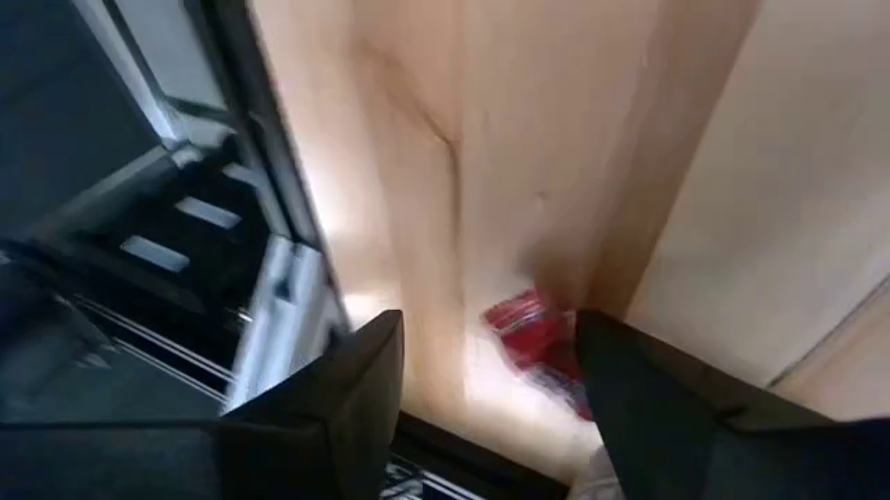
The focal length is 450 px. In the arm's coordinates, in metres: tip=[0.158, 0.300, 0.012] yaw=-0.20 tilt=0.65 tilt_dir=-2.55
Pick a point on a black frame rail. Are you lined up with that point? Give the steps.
Black frame rail: at (276, 156)
Where the gripper would land, going straight down: (519, 288)
Gap right in the image ≈ -0.073 m
Gap up in the image ≈ 0.019 m
Image right, in the arm's axes = (cos(yaw), sin(yaw)) = (cos(-0.20), sin(-0.20)) = (0.980, -0.199)
Image up, in the arm's axes = (-sin(yaw), cos(yaw)) = (0.199, 0.980)
Move = gap right × image right + gap up × image up = -0.073 × (0.980, -0.199) + 0.019 × (0.199, 0.980) = (-0.068, 0.033) m
Target = tip + move = (0.158, 0.300) + (-0.068, 0.033) = (0.090, 0.333) m
Distance to move = √((-0.068)² + 0.033²) = 0.076 m
Lined up (within 0.02 m)? 0.076 ≥ 0.02, so no
